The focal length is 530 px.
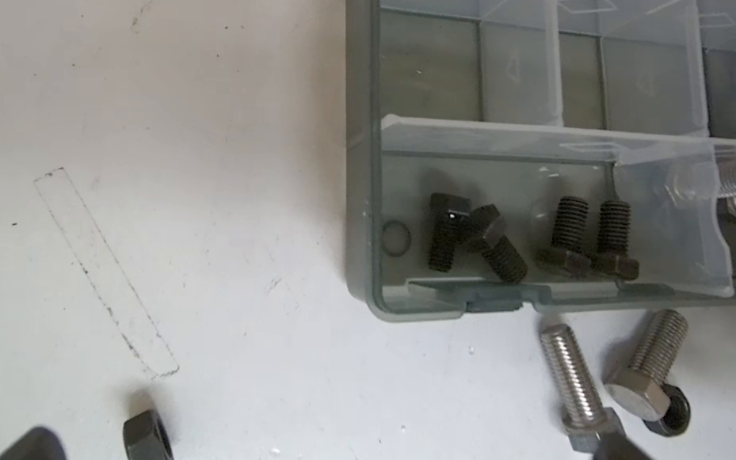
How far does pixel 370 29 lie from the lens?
0.20 m

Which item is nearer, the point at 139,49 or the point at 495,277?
the point at 139,49

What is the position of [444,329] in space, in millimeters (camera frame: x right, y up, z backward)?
(34, -41, -256)

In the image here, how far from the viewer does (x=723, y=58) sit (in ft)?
1.01

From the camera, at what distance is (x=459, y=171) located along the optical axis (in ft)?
0.85

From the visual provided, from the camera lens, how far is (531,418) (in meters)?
0.27

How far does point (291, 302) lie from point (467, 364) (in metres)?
0.09

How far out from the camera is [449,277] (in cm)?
25.5

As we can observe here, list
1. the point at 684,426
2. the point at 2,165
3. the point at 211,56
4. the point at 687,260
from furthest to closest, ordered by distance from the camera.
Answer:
the point at 684,426 → the point at 687,260 → the point at 211,56 → the point at 2,165

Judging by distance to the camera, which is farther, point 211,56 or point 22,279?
point 211,56

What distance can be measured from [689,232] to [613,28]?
102 millimetres

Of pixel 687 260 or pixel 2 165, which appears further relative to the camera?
pixel 687 260

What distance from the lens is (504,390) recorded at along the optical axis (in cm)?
26.5

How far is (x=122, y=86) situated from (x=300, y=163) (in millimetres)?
82

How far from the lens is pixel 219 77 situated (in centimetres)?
22.4

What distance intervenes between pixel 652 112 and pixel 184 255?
0.741 ft

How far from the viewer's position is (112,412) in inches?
8.20

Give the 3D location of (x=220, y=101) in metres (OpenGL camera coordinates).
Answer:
(-0.065, 0.053, -0.224)

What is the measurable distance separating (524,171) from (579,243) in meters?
0.04

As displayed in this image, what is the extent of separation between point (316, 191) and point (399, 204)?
0.04 m

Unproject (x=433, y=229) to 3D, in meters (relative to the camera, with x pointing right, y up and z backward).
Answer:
(0.029, 0.002, -0.249)

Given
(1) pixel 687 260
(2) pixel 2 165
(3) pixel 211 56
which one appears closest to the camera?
(2) pixel 2 165

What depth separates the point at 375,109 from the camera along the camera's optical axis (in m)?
0.20
